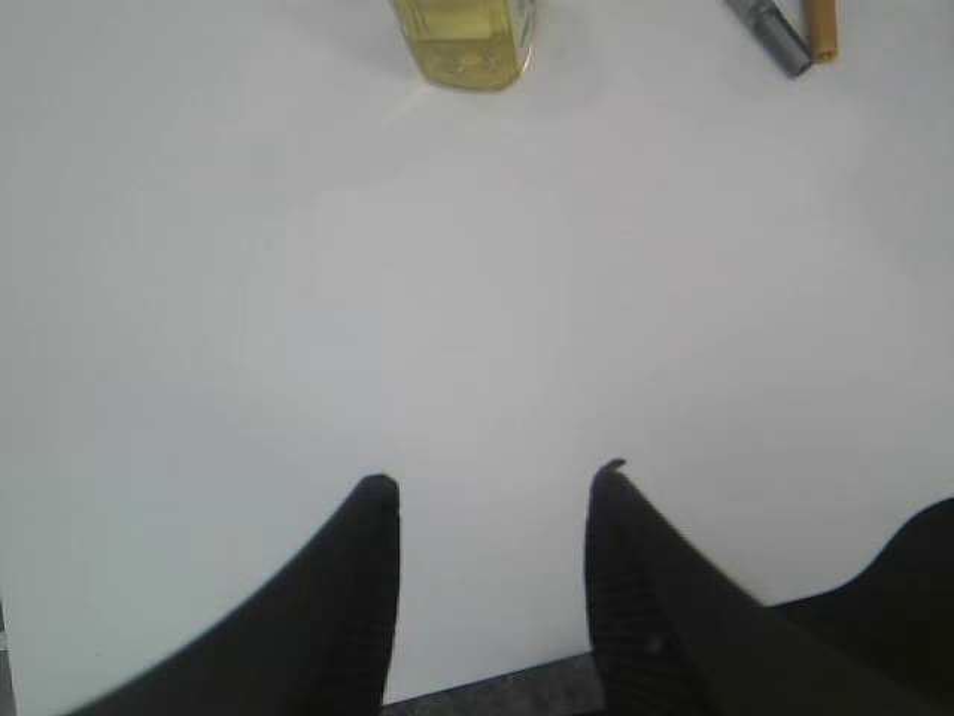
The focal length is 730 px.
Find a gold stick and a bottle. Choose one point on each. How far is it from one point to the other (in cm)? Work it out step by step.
Gold stick: pixel (819, 23), depth ≈ 36.3 cm
Bottle: pixel (461, 38), depth ≈ 35.3 cm
Gap across the image ≈ 17.6 cm
Depth gap = 36.3 − 35.3 = 1.0 cm
Total distance = √(gap across the image² + depth gap²) = √(17.6² + 1.0²) = 17.6 cm
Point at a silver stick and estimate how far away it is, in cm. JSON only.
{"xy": [766, 29], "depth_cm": 36.7}
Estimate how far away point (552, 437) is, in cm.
35.5
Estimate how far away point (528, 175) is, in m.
0.378
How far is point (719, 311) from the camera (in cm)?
35.4
